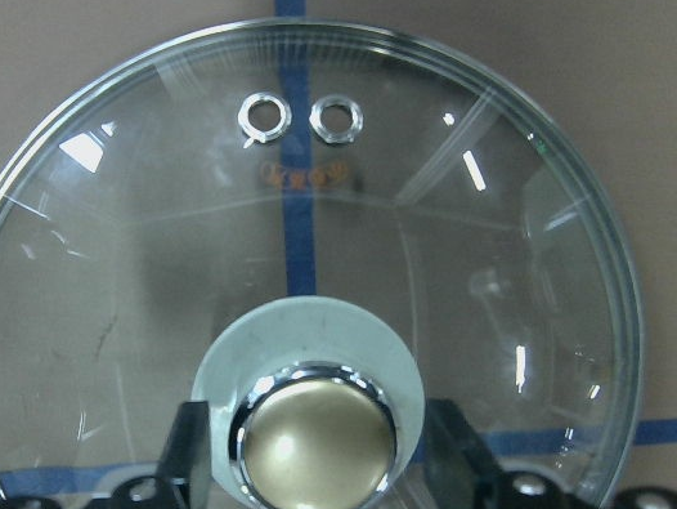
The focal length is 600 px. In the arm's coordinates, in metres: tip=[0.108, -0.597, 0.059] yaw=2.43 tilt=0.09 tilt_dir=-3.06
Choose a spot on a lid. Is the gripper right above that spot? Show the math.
Lid: pixel (255, 164)
Spot straight below the gripper: (319, 436)
Offset right in the image ≈ -0.016 m
Offset up in the image ≈ 0.075 m
Image right, in the arm's axes = (cos(yaw), sin(yaw)) = (cos(2.43), sin(2.43)) = (-0.757, 0.653)
Image up, in the arm's axes = (-sin(yaw), cos(yaw)) = (-0.653, -0.757)
Move = offset right × image right + offset up × image up = -0.016 × (-0.757, 0.653) + 0.075 × (-0.653, -0.757) = (-0.037, -0.067) m
Target = tip + move = (0.108, -0.597) + (-0.037, -0.067) = (0.071, -0.664) m
Length of the move = √((-0.037)² + (-0.067)²) = 0.077 m
Lined up (within 0.02 m)? 0.077 ≥ 0.02, so no
